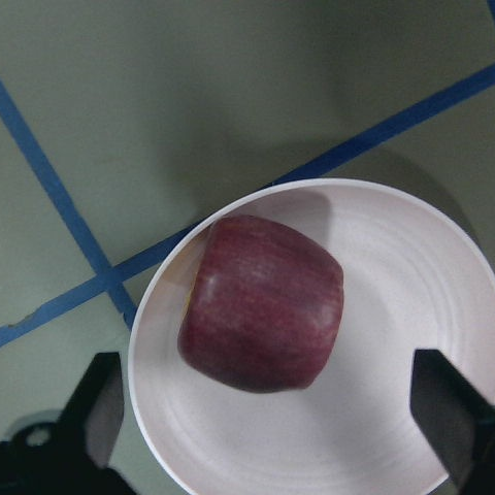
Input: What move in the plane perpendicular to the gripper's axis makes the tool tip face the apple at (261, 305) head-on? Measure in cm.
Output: left 0.0 centimeters; up 0.9 centimeters
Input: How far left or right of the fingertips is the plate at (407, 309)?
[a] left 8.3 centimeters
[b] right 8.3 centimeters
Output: b
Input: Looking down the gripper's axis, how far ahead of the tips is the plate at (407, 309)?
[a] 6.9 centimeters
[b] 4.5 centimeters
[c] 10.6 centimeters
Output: c
